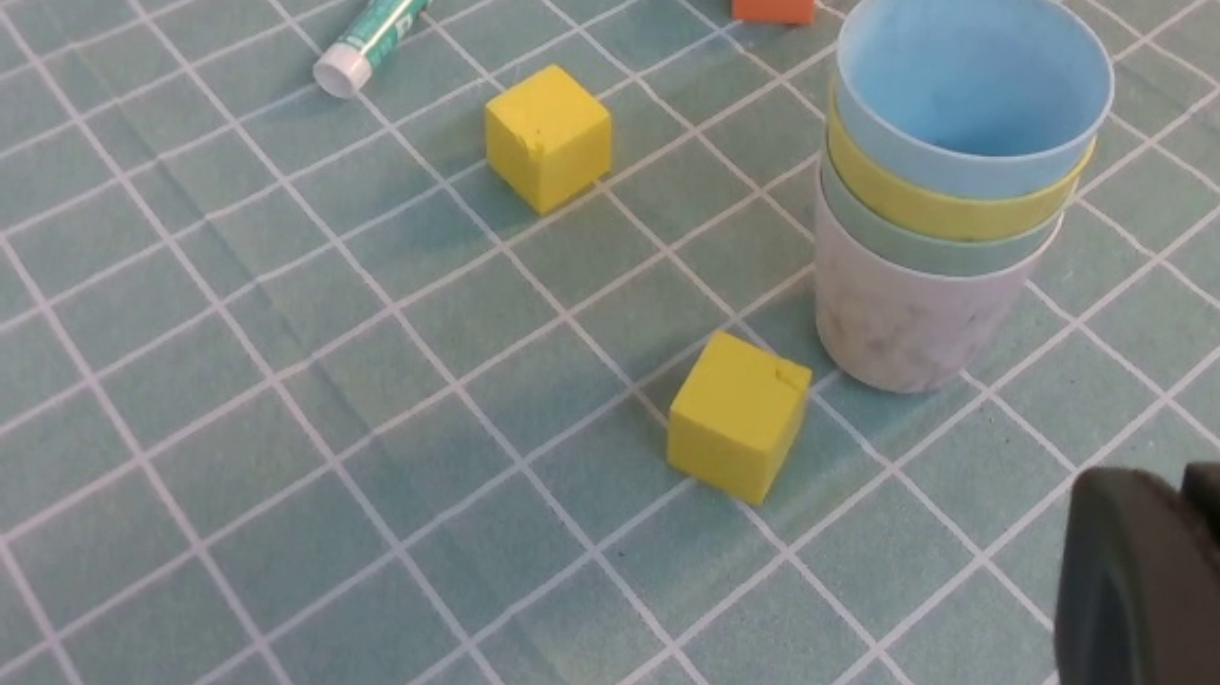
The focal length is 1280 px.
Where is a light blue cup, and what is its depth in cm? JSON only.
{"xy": [975, 89], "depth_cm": 39.2}
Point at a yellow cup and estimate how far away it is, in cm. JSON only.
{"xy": [941, 216], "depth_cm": 35.5}
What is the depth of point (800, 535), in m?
0.416
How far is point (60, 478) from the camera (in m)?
0.422
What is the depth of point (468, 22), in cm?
56.7
